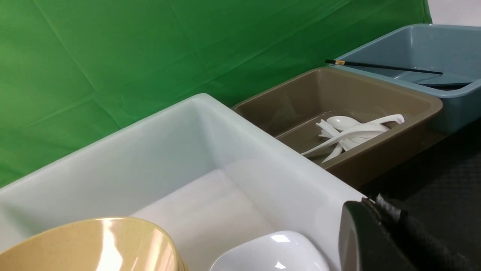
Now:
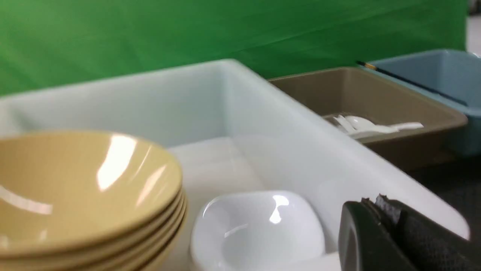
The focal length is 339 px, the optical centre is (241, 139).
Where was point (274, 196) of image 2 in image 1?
[274, 236]
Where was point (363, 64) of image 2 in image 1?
[333, 61]
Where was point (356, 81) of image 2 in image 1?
[330, 80]
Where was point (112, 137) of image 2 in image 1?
[102, 220]
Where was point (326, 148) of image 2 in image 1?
[311, 188]
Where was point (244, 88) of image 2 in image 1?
[221, 124]
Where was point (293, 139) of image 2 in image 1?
[279, 176]
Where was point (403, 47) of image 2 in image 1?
[367, 33]
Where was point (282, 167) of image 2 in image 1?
[276, 200]
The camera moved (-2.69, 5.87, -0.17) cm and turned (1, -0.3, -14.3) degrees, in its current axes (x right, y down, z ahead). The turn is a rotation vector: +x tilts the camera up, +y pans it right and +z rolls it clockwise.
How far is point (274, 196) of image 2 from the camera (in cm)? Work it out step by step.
Match in image 1: (274, 236)
Lens distortion: small
Without the rotation = (274, 236) rotated by (-1, 0.3, 14.3) degrees = (250, 248)
Parallax in y = 248 - 196 = 52 px
Pixels from centre = 248 - 139 = 109 px
Depth = (focal length × move down - pixels from centre × move ahead) / parallax = (339 × 5.87 - 109 × (-0.17)) / 52 = (1989.93 - (-18.53)) / 52 = 2008.46 / 52 = 38.6 cm
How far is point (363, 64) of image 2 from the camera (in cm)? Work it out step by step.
Match in image 1: (333, 61)
Lens distortion: small
Without the rotation = (333, 61) rotated by (-1, 0.3, 14.3) degrees = (350, 92)
Parallax in y = 92 - 64 = 28 px
Pixels from centre = 92 - 139 = -47 px
Depth = (focal length × move down - pixels from centre × move ahead) / parallax = (339 × 5.87 - (-47) × (-0.17)) / 28 = (1989.93 - 7.99) / 28 = 1981.94 / 28 = 70.8 cm
